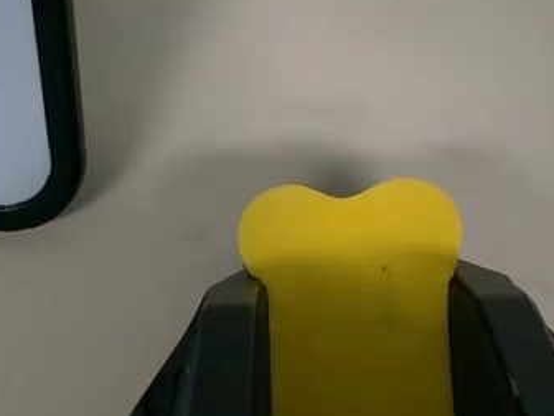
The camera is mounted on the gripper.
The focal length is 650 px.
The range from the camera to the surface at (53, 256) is 112 millimeters.
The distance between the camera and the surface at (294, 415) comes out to 83 millimeters.
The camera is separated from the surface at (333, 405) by 84 millimeters.
